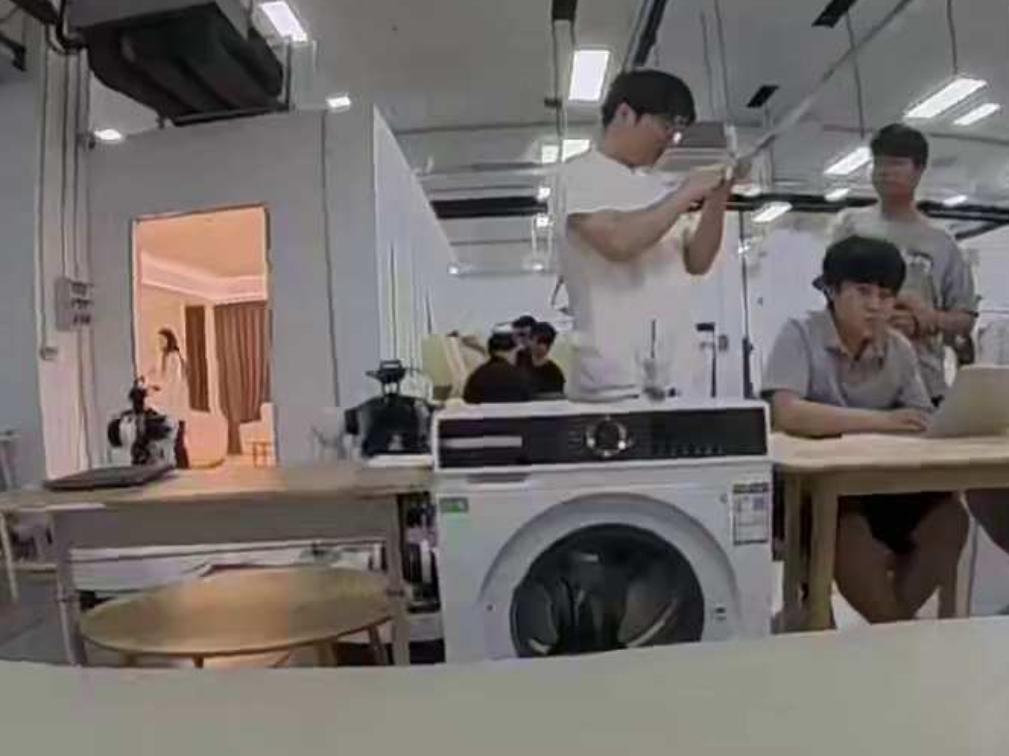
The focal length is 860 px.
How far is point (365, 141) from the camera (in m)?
6.020
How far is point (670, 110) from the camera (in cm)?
210.3
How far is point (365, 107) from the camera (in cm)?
598.5
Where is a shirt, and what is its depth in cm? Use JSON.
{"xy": [628, 305], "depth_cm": 206.5}
